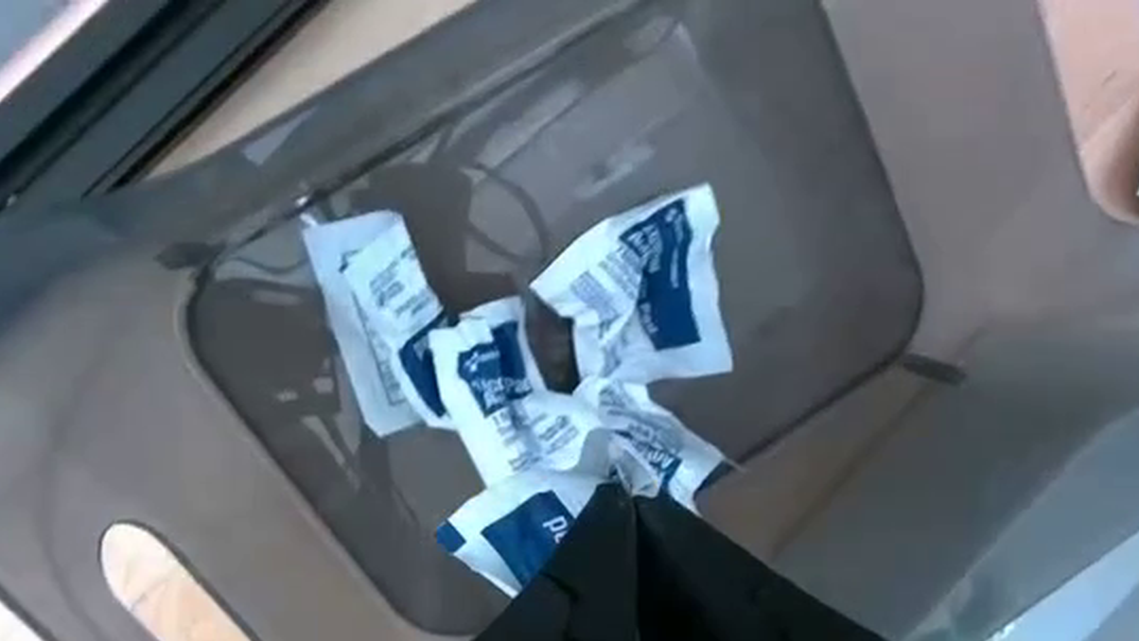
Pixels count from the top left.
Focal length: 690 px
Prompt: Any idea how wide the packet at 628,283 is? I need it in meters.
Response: 0.042 meters

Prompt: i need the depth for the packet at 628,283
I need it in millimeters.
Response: 167 millimeters

